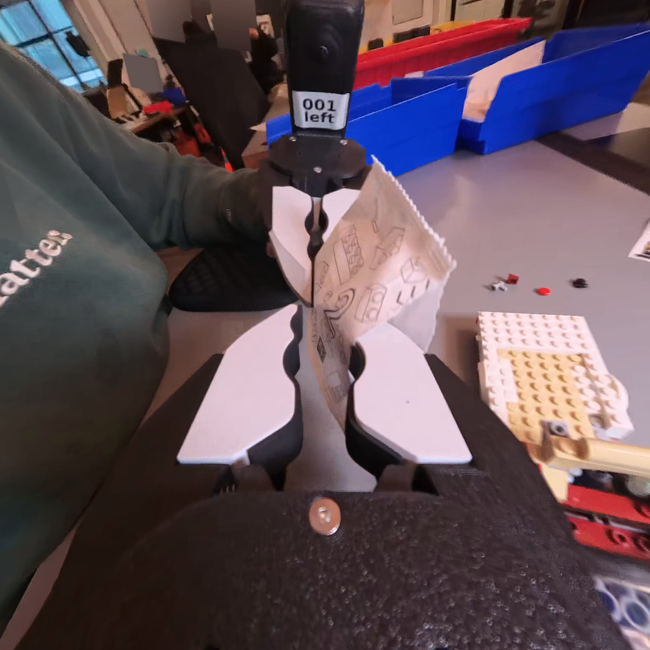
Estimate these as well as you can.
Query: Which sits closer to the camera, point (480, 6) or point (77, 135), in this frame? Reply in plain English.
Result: Comparing how far point (480, 6) and point (77, 135) are from the camera, the nearer is point (77, 135).
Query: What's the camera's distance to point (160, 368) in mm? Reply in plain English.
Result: Relative to the camera, point (160, 368) sits at a depth of 262 millimetres.
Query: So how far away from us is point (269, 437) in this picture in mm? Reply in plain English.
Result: Measured from the camera, point (269, 437) is 67 millimetres away.
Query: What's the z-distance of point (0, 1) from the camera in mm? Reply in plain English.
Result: The camera depth at point (0, 1) is 3786 millimetres.
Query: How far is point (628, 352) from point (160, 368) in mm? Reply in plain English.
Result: The distance from point (628, 352) to point (160, 368) is 376 millimetres.
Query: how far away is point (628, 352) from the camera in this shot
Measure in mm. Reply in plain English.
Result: The range from the camera to point (628, 352) is 189 millimetres.
